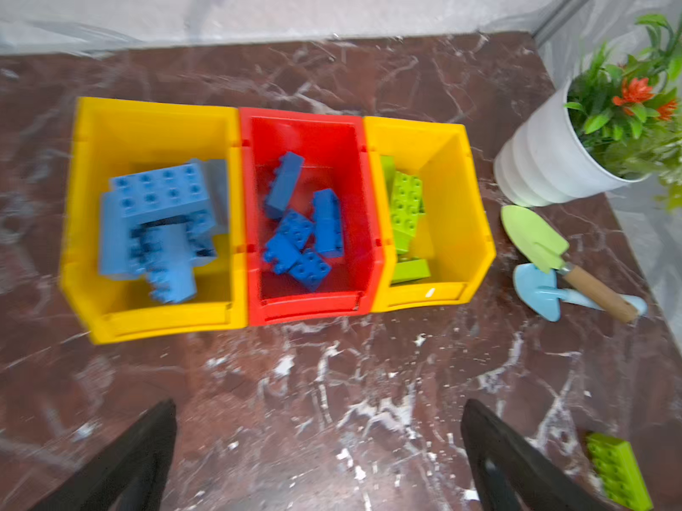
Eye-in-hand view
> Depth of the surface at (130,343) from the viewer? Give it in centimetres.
Looks like 25.0 centimetres.
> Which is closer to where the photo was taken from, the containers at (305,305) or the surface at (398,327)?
The closer one is the containers at (305,305).
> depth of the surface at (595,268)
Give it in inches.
Roughly 17.8 inches from the viewpoint.
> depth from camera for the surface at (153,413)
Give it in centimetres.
It's 8.2 centimetres away.
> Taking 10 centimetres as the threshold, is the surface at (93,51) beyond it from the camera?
Yes.
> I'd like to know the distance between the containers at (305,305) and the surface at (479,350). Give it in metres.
The distance is about 0.229 metres.
